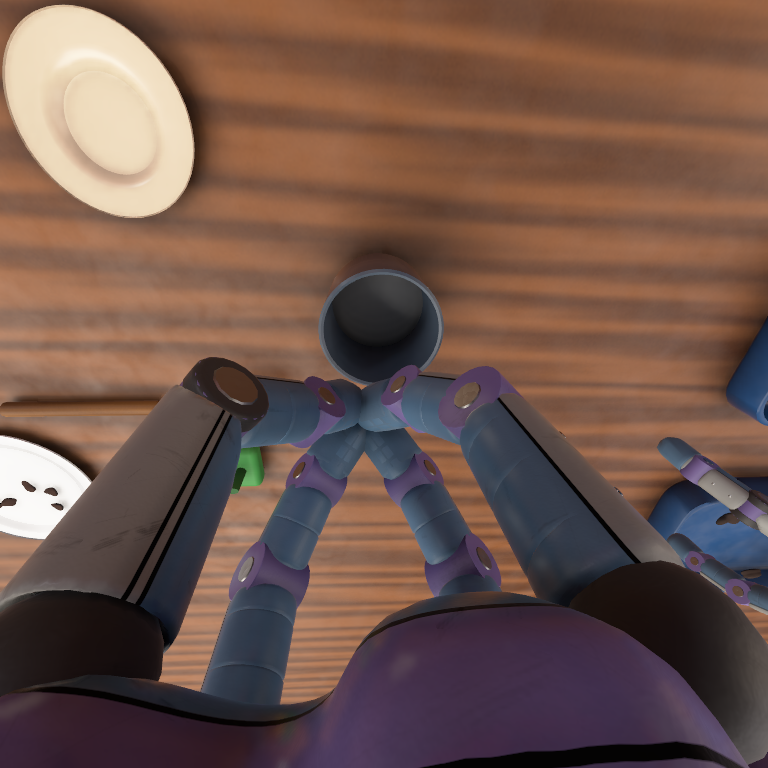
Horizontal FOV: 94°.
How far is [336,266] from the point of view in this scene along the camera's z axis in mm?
330

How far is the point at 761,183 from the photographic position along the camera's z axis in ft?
1.034

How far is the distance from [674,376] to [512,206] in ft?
0.947

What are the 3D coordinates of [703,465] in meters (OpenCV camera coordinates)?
(0.267, 0.068, 0.295)

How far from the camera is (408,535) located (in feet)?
1.742

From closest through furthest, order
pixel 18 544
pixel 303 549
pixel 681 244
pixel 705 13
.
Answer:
pixel 303 549 → pixel 705 13 → pixel 681 244 → pixel 18 544

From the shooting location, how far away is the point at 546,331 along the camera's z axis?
37.6cm

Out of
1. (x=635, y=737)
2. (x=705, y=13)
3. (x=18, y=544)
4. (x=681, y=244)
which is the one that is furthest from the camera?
(x=18, y=544)

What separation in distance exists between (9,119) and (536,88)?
39.8 cm

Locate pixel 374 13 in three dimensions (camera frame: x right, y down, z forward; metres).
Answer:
(-0.007, -0.258, 0.246)

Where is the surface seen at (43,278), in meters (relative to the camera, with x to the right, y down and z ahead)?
(-0.309, -0.096, 0.321)

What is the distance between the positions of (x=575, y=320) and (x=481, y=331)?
0.326 feet

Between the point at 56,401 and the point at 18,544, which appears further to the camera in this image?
the point at 18,544

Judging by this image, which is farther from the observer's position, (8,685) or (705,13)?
(705,13)

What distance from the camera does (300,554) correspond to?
136 millimetres

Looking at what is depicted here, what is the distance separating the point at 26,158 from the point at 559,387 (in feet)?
1.751

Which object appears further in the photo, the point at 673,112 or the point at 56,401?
the point at 56,401

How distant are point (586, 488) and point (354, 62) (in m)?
0.326

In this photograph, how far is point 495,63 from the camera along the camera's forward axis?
26.4 cm

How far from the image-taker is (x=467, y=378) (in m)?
0.104

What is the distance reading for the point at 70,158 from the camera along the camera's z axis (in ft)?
0.879

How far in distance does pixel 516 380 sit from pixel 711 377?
23.6cm

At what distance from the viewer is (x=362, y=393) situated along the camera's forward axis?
155 mm
